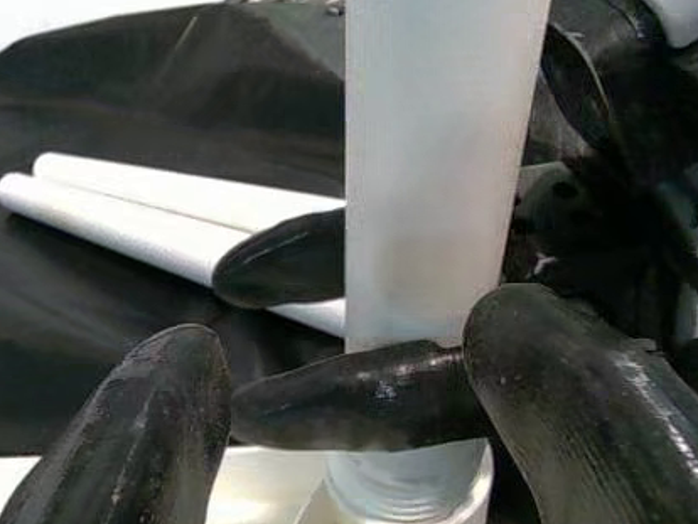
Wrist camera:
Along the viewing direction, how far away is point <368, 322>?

0.164 meters

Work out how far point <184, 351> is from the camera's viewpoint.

0.088 meters

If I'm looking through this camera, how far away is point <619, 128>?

0.135 meters

